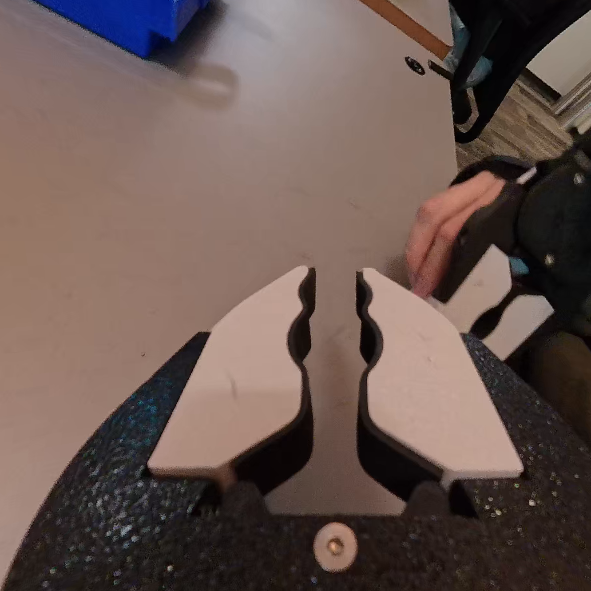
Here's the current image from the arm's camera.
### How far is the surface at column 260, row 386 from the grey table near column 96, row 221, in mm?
roughly 177 mm

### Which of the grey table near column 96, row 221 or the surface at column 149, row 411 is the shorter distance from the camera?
the surface at column 149, row 411

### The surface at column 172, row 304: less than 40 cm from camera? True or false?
true

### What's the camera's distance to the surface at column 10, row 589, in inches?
roughly 2.1 in

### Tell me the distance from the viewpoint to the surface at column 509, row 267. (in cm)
roughly 18.1 cm

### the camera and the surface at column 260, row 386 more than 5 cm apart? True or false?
true

